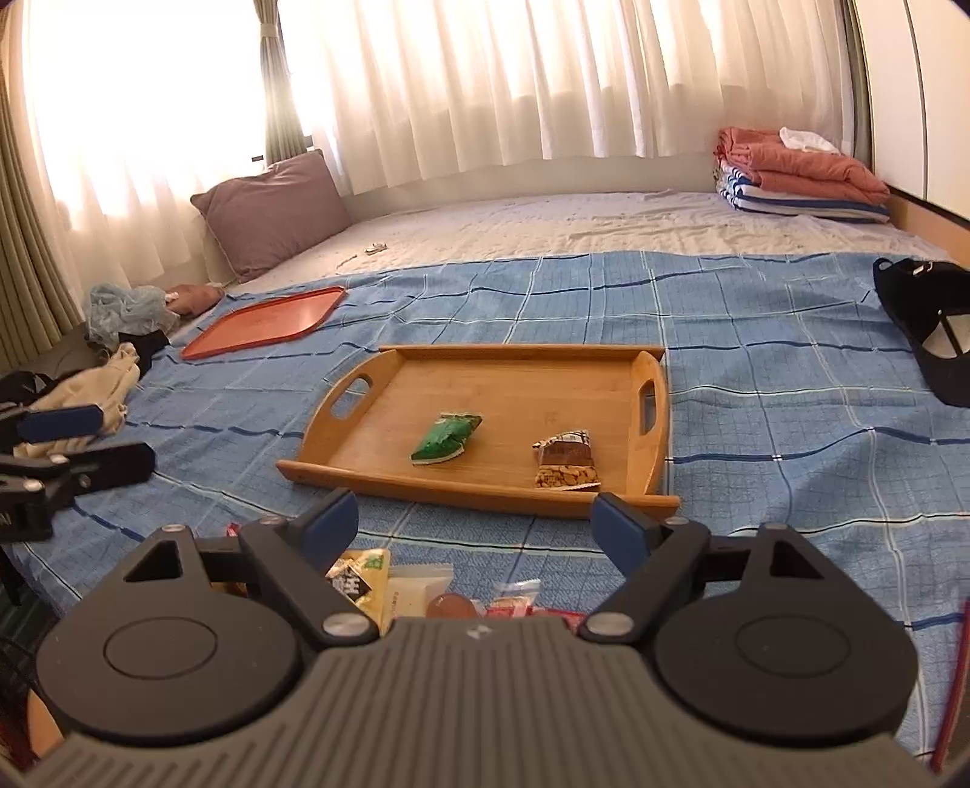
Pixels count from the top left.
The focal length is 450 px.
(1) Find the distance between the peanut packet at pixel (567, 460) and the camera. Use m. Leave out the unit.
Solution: 0.377
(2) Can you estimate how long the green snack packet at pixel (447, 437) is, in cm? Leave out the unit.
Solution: 6.3
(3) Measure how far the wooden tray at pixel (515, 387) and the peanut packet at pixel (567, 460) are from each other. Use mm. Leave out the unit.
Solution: 151
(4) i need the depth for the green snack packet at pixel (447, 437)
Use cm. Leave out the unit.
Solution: 41.8
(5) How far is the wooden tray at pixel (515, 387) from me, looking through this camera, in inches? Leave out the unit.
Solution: 20.1
